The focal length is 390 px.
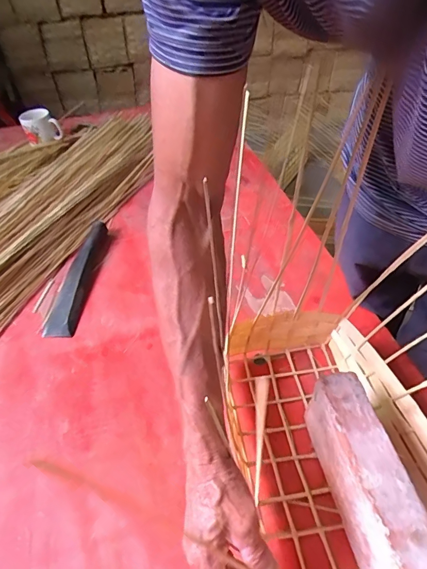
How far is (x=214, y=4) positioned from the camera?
0.257 metres

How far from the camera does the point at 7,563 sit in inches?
17.16

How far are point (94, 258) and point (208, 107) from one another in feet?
1.711

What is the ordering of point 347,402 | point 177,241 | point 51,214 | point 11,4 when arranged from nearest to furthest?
point 177,241 → point 347,402 → point 51,214 → point 11,4

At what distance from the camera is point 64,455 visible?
52.2 centimetres

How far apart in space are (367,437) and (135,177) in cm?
78.2

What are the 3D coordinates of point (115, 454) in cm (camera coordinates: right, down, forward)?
(-13.4, 23.2, 53.1)

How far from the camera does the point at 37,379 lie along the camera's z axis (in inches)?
23.57

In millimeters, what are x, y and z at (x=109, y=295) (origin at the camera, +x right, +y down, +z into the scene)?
(-191, 19, 717)

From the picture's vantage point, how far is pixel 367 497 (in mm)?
380

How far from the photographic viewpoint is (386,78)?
0.355m

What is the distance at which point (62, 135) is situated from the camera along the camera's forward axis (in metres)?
1.070

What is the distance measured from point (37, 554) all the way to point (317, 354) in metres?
0.450

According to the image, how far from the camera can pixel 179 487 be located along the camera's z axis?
0.506 metres

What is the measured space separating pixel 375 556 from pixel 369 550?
0.038 feet

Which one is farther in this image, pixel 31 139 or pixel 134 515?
pixel 31 139

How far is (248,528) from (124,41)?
2076 millimetres

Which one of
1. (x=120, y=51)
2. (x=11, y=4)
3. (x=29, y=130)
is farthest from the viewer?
(x=120, y=51)

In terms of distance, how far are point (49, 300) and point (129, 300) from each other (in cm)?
14.3

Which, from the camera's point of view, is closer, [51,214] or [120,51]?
[51,214]

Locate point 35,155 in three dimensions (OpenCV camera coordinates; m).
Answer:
(-0.471, -0.340, 1.031)

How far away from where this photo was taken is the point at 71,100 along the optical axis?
1.782 m

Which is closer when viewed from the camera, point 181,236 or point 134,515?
point 181,236
